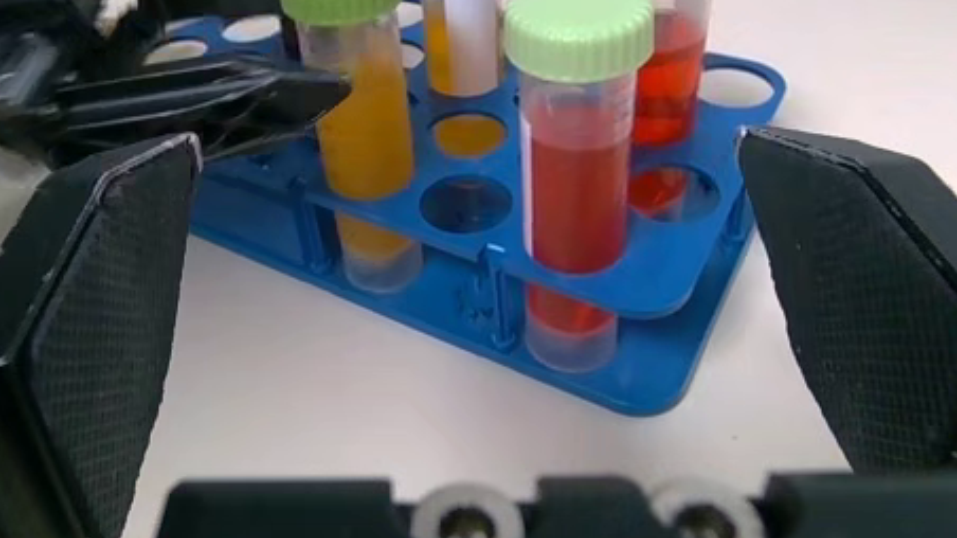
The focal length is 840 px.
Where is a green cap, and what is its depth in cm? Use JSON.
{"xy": [579, 26], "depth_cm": 19.2}
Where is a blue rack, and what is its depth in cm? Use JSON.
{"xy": [657, 354], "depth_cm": 25.1}
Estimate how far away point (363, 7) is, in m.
0.226
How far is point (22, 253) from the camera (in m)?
0.070
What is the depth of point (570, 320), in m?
0.238
